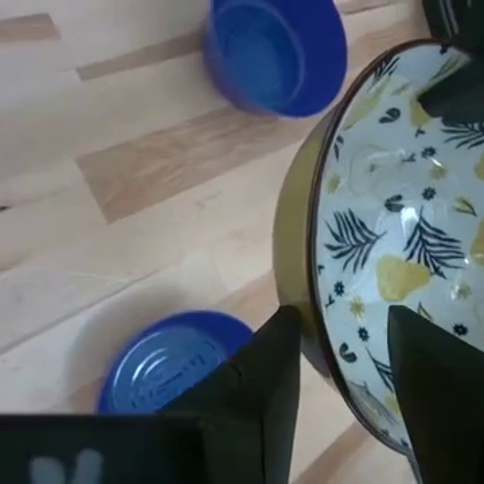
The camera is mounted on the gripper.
How much does the wrist need to advance for the fingertips to be even with the blue bowl located at (276, 39), in mm? Approximately 298 mm
You're looking through the wrist camera. How would you move to aim straight at the blue bowl located at (276, 39), in mm? Left 33 mm; up 88 mm
